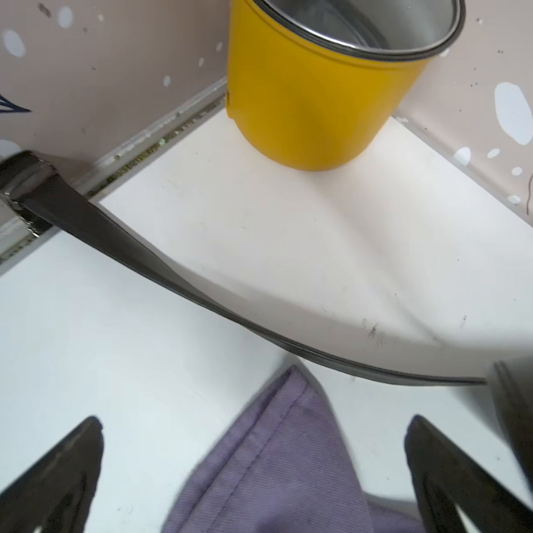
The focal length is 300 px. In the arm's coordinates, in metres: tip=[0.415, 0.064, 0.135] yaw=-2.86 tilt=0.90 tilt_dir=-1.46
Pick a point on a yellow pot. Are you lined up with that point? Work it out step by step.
Yellow pot: at (317, 87)
Spot straight below the gripper: (215, 414)
Offset right in the picture ≈ 0.052 m
Offset up in the picture ≈ 0.191 m
Picture right, in the arm's axes = (cos(yaw), sin(yaw)) = (cos(-2.86), sin(-2.86)) = (-0.961, -0.278)
Picture up, in the arm's axes = (-sin(yaw), cos(yaw)) = (0.278, -0.961)
Move = offset right * picture right + offset up * picture up = 0.052 * (-0.961, -0.278) + 0.191 * (0.278, -0.961) = (0.003, -0.198) m
New position = tip + move = (0.415, 0.064) + (0.003, -0.198) = (0.418, -0.134) m
Length of the move = sqrt(0.003^2 + (-0.198)^2) = 0.198 m
Lined up (within 0.02 m)? 0.198 >= 0.02, so no
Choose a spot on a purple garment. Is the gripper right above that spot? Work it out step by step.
Purple garment: at (275, 478)
Spot straight below the gripper: (215, 414)
Offset right in the picture ≈ 0.033 m
Offset up in the picture ≈ -0.031 m
Picture right, in the arm's axes = (cos(yaw), sin(yaw)) = (cos(-2.86), sin(-2.86)) = (-0.961, -0.278)
Picture up, in the arm's axes = (-sin(yaw), cos(yaw)) = (0.278, -0.961)
Move = offset right * picture right + offset up * picture up = 0.033 * (-0.961, -0.278) + (-0.031) * (0.278, -0.961) = (-0.040, 0.021) m
New position = tip + move = (0.415, 0.064) + (-0.040, 0.021) = (0.375, 0.085) m
Length of the move = sqrt((-0.040)^2 + 0.021^2) = 0.045 m
Lined up (within 0.02 m)? 0.045 >= 0.02, so no
